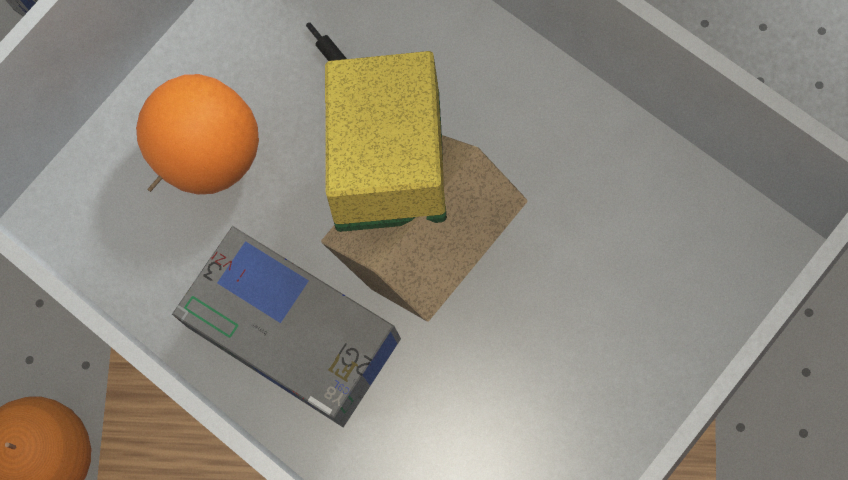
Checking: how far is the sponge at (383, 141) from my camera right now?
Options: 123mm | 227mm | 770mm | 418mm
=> 770mm
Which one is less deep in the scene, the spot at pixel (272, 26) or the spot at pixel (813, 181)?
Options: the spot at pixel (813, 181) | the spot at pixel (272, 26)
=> the spot at pixel (813, 181)
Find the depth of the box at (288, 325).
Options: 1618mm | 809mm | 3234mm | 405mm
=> 809mm
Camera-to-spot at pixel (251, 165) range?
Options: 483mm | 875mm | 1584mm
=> 875mm
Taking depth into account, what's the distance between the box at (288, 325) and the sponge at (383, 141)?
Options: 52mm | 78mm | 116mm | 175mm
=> 116mm
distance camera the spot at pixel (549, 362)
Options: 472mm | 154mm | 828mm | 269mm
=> 828mm
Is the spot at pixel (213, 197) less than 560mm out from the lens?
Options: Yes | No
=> No
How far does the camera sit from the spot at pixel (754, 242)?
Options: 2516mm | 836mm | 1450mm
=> 836mm
